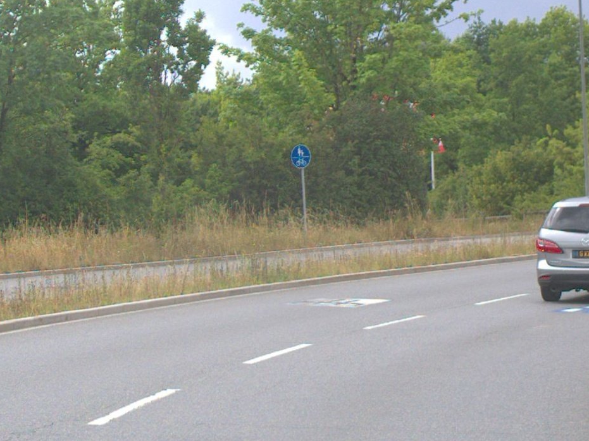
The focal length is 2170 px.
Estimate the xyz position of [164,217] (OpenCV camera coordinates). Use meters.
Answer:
(-3.37, -0.09, 56.36)

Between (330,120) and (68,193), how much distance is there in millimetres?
6865

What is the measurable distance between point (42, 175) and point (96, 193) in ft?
5.61

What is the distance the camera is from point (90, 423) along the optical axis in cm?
1557

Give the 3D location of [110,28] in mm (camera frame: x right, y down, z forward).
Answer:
(-4498, -4677, 52857)

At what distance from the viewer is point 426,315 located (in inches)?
1162

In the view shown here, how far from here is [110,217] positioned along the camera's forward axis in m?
54.9

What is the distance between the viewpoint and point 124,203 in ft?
181

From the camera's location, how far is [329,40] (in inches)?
2566

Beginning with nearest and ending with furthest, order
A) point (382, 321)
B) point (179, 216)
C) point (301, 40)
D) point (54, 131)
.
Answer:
point (382, 321) → point (179, 216) → point (54, 131) → point (301, 40)

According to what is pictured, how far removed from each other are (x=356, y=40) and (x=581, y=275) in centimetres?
3457

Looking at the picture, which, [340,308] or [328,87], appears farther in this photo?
[328,87]

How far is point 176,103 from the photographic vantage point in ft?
161

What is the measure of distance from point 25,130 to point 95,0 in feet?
12.6

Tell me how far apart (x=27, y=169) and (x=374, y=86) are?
14282 mm

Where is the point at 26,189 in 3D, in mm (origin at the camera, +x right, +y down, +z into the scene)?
(-6576, -753, 53121)

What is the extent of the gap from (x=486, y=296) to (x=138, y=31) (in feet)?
69.6

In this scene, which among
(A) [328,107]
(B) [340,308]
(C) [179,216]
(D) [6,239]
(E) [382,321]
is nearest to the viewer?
(E) [382,321]

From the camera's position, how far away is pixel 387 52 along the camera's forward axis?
66467 millimetres

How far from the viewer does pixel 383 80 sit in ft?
205

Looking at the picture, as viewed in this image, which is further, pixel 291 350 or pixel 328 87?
pixel 328 87

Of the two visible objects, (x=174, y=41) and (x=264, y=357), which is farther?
(x=174, y=41)

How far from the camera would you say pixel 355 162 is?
6201 cm
